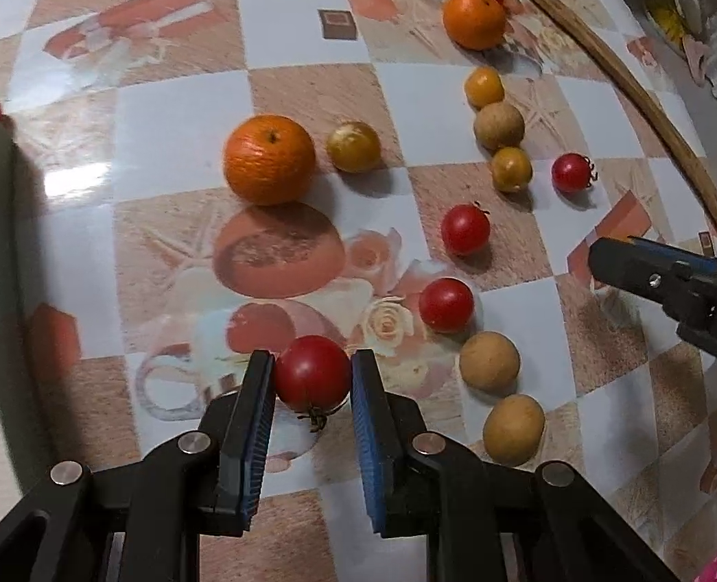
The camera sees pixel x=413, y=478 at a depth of 7.8 centimetres.
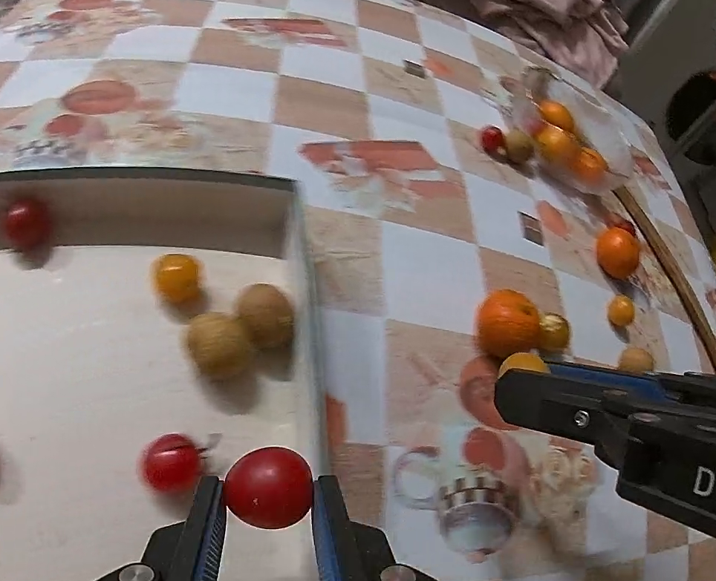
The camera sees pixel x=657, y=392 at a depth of 13.1 centimetres.
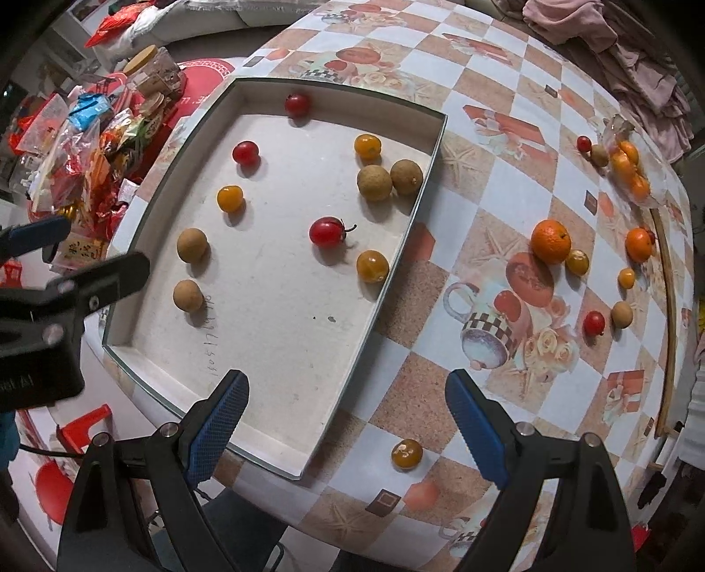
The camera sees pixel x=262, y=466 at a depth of 15.3 centimetres.
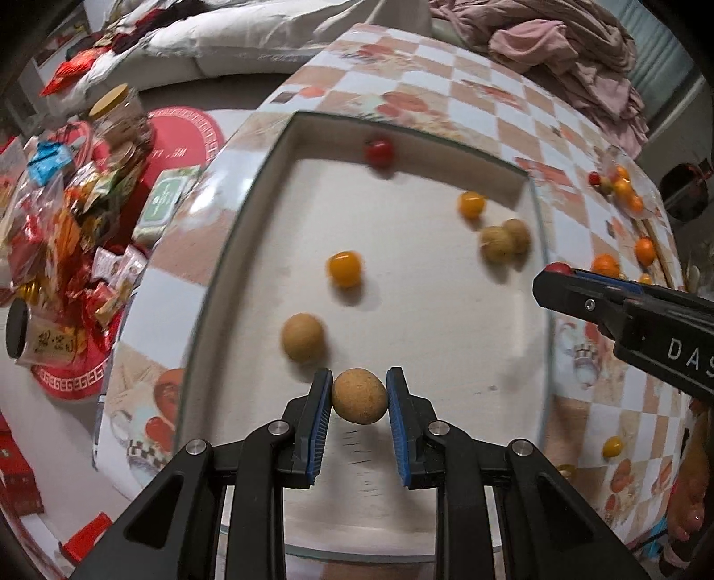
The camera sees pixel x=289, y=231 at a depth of 18.2 centimetres.
